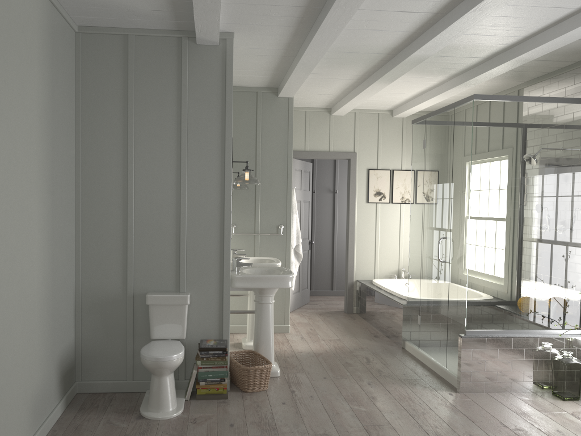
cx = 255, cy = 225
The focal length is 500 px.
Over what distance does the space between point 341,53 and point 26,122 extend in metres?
2.67

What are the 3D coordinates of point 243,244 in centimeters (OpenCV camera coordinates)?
(-13, 21, 569)

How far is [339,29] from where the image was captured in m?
3.46

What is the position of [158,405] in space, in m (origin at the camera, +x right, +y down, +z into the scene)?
(-0.68, 1.24, 3.48)

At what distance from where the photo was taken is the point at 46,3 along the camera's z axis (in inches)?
122

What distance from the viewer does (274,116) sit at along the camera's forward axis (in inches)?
223

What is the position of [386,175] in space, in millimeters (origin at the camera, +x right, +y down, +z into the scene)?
(1788, -690, 6826)

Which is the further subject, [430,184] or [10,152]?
[430,184]

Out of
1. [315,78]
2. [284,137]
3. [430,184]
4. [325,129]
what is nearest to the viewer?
[430,184]

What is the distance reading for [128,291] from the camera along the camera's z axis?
3.85m

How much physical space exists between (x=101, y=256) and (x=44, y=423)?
123 centimetres

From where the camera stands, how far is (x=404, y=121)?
22.4ft

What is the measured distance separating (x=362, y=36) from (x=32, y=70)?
2401mm

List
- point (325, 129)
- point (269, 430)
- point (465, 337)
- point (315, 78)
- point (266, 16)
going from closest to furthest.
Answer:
point (269, 430)
point (266, 16)
point (465, 337)
point (315, 78)
point (325, 129)

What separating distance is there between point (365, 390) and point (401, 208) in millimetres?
3439

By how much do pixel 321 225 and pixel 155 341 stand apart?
4.81 metres

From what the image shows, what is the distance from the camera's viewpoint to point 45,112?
10.2 feet

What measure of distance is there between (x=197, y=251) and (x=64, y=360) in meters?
1.23

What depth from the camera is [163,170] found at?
12.6ft

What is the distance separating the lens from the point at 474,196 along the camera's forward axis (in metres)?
3.96

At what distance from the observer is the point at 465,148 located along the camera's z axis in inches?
159

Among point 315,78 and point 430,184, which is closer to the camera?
point 430,184

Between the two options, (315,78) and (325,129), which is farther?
(325,129)
